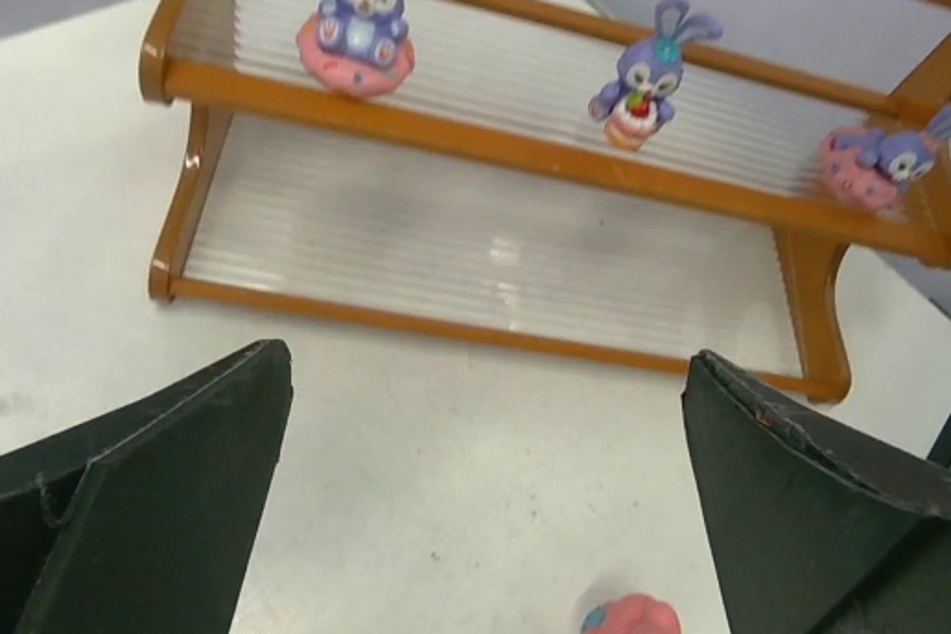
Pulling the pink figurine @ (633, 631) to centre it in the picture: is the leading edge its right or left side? left
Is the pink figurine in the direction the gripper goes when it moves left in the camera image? no
